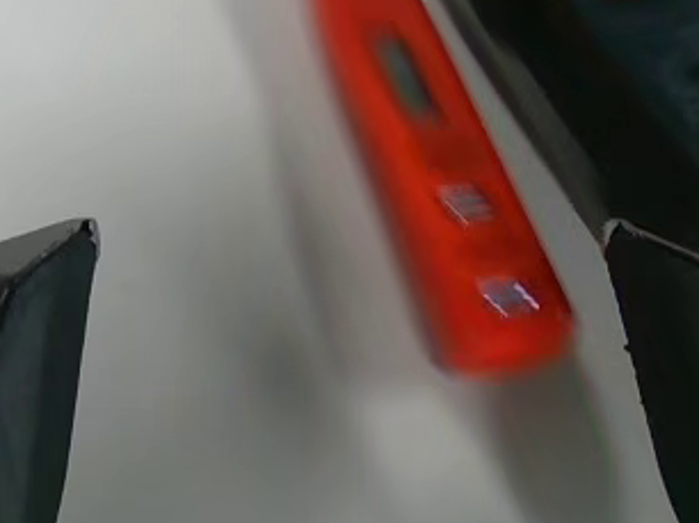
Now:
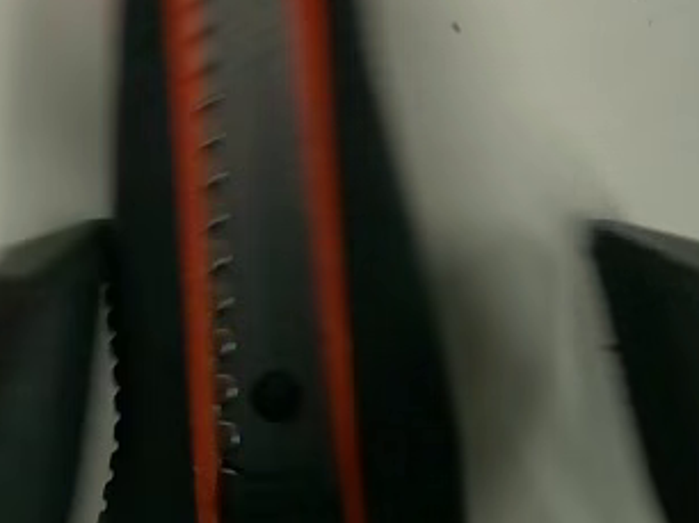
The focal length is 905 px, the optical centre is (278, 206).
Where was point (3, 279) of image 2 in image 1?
on the gripper
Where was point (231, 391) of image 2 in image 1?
out of view
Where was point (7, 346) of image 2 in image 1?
on the gripper
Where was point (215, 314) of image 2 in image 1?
out of view
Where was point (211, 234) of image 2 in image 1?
out of view
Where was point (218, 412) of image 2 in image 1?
out of view
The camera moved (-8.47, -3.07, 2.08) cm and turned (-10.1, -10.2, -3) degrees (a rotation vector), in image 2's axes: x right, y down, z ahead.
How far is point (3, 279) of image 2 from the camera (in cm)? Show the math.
In image 1: it moves with the camera, so can't triangulate
Depth ≈ 8.4 cm
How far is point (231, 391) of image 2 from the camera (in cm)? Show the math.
In image 1: out of view, so can't triangulate
Depth ≈ 9.0 cm
